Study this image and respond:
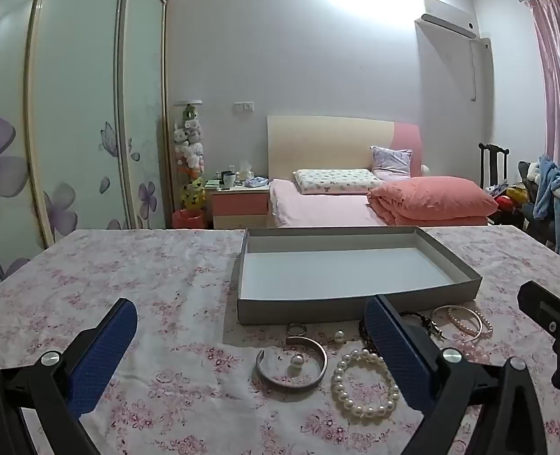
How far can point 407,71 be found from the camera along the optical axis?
2.13m

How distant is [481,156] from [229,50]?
2.52 m

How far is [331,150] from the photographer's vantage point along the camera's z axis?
226.8 cm

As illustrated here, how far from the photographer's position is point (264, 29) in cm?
192.6

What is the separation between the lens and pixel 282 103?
2.17m

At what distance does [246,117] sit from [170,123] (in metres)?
0.65

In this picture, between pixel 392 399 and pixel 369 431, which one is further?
pixel 392 399

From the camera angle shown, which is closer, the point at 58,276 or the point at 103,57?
the point at 58,276

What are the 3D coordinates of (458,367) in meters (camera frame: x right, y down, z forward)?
(0.052, 0.040, 0.059)

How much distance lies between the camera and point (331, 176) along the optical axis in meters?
2.07

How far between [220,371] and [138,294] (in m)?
0.17

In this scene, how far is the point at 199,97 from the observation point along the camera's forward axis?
6.800 feet

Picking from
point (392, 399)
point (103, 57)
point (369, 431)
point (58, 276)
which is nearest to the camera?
point (369, 431)

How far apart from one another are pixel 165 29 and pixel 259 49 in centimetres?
87.6

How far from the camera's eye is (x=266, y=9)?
73.09 inches

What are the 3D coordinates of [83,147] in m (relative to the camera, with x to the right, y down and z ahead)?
(-0.898, -0.373, 0.995)

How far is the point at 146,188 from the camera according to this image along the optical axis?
1749 mm

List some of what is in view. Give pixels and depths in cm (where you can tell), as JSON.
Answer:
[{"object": "silver cuff", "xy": [292, 370], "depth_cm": 22.4}, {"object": "white pearl bracelet", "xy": [366, 385]}]
